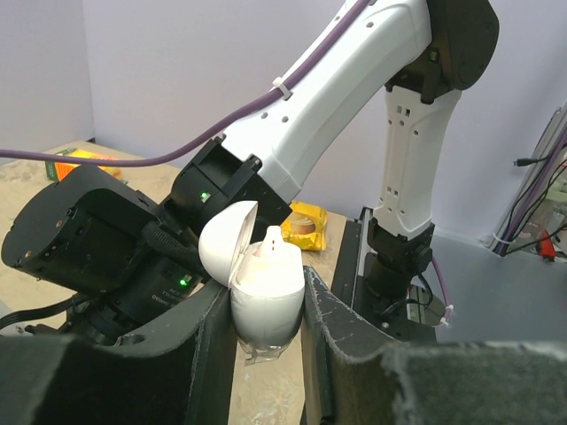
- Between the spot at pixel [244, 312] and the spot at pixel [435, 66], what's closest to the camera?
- the spot at pixel [244, 312]
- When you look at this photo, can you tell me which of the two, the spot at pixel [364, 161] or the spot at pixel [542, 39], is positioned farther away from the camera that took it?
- the spot at pixel [364, 161]
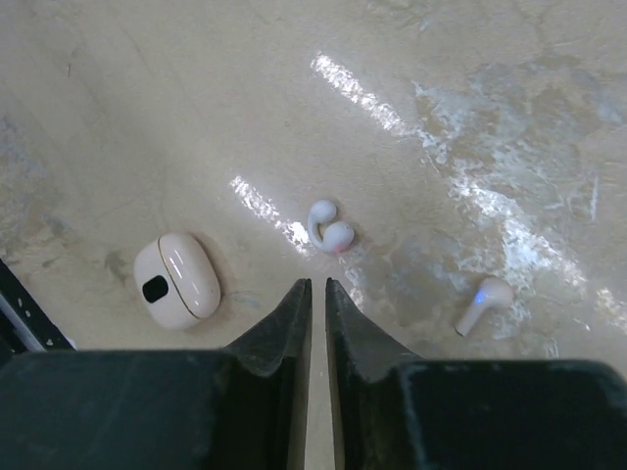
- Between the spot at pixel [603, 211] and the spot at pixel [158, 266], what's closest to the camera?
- the spot at pixel [603, 211]
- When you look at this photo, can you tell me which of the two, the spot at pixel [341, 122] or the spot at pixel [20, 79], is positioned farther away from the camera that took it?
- the spot at pixel [20, 79]
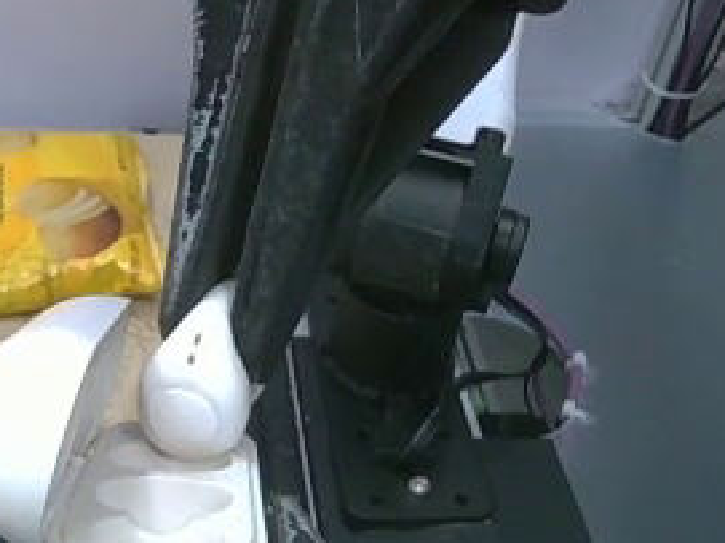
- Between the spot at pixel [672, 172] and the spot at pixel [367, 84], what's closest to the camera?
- the spot at pixel [367, 84]
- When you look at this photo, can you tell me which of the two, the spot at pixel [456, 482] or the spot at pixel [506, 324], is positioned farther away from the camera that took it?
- the spot at pixel [506, 324]
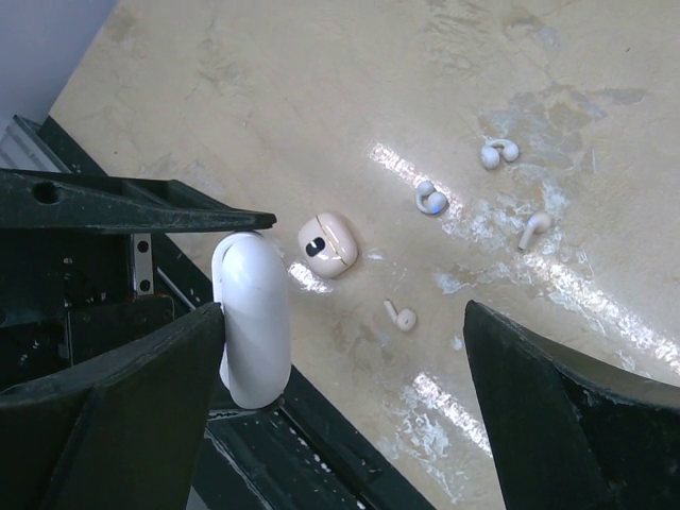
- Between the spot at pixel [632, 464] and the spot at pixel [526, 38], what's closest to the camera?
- the spot at pixel [632, 464]
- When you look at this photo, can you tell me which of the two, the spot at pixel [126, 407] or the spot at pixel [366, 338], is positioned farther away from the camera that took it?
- the spot at pixel [366, 338]
